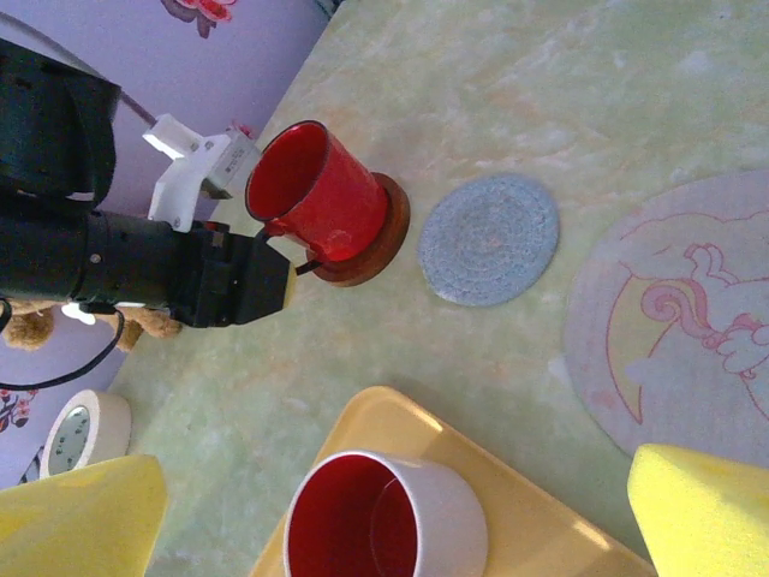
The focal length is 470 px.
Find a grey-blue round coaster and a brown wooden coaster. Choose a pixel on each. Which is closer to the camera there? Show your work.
Grey-blue round coaster: at (489, 238), depth ≈ 33.8 cm
Brown wooden coaster: at (382, 236), depth ≈ 38.9 cm
Compare the depths: 33.8 < 38.9
Closer to the camera: grey-blue round coaster
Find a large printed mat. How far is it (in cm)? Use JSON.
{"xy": [684, 313], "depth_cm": 25.3}
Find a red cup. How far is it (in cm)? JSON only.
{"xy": [319, 191], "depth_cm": 33.4}
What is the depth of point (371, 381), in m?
0.357
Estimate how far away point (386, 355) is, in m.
0.359
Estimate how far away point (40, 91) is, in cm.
21.2
